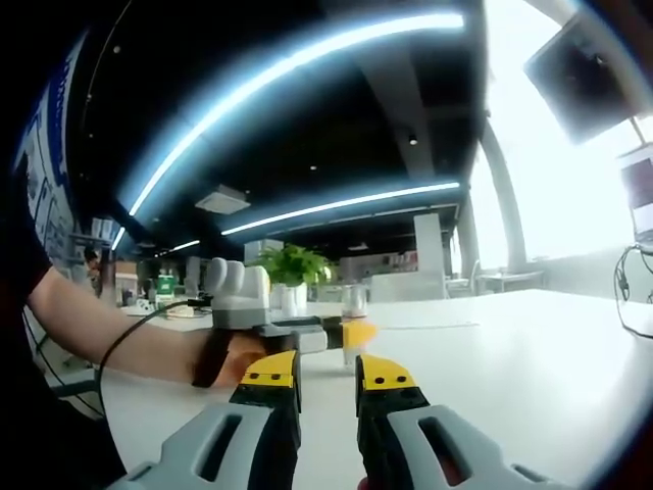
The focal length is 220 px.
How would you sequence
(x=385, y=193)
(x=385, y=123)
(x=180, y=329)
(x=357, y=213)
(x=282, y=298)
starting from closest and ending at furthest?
(x=180, y=329)
(x=282, y=298)
(x=385, y=123)
(x=385, y=193)
(x=357, y=213)

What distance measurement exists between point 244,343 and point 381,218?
518.0cm

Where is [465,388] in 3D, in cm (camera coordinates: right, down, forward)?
(14.1, 14.9, 17.1)

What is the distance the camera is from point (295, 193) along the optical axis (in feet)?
12.915

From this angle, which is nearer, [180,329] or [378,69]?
[180,329]

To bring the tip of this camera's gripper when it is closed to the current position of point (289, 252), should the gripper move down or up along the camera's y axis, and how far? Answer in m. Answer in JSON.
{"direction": "up", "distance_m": 0.053}

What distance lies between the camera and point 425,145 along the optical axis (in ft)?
8.634

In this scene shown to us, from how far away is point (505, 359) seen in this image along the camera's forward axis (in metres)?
0.206

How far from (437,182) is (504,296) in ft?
11.505

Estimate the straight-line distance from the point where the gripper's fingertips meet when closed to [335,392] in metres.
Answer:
0.135

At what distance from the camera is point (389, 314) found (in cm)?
74.7

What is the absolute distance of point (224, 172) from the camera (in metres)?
3.039

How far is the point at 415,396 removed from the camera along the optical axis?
0.209 feet

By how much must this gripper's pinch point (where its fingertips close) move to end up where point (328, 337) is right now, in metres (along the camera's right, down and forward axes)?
(-0.021, 0.037, 0.096)

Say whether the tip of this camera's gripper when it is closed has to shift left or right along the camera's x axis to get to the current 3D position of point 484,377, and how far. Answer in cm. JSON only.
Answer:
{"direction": "right", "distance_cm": 16.5}

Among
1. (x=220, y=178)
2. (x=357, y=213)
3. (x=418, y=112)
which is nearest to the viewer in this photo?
(x=418, y=112)

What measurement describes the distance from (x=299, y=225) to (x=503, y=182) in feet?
14.050

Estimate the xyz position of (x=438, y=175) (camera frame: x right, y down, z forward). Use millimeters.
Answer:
(1844, -1405, 3469)

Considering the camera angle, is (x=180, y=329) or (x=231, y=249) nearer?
(x=180, y=329)

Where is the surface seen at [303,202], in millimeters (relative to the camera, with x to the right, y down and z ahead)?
(-674, -1003, 4277)

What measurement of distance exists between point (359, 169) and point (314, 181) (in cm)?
80.4

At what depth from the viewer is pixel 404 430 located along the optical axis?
0.046 metres

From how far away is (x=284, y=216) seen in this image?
15.039 feet

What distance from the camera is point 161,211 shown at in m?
3.656

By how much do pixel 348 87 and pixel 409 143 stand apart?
1.208 m

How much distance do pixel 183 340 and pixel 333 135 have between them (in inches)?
114.87

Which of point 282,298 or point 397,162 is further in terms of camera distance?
point 397,162
